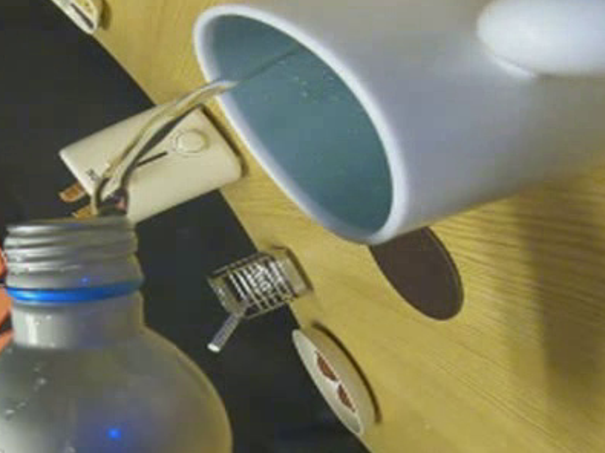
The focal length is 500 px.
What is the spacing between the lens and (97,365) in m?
0.088

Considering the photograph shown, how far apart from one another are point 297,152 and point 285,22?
0.230 ft

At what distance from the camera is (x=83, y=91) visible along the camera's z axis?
0.792 meters

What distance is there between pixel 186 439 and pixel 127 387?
1.8 centimetres

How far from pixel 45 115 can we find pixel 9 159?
0.372 feet

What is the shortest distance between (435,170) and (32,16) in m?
0.852

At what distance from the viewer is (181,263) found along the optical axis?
3.159 feet

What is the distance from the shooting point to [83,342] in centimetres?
8.9

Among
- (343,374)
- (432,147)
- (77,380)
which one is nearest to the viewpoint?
(77,380)

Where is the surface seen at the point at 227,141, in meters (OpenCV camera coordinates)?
(-0.079, -0.111, 0.566)

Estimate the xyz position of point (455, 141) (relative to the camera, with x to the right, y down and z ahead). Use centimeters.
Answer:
(4.4, -2.8, 13.2)

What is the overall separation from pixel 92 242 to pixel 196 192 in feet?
1.588

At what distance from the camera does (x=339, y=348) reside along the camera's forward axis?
2.149ft

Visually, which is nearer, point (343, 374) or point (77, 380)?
point (77, 380)

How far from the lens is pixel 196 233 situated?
94.6 centimetres

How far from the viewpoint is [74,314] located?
0.088m

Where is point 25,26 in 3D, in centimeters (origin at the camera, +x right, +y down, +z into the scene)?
(-42.0, -42.8, 72.0)

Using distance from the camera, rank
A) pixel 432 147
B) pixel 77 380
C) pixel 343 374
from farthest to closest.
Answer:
pixel 343 374 → pixel 432 147 → pixel 77 380

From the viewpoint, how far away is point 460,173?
0.454ft

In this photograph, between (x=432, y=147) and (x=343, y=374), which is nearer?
(x=432, y=147)

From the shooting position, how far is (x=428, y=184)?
0.134 meters

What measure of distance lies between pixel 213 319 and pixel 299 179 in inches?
34.88
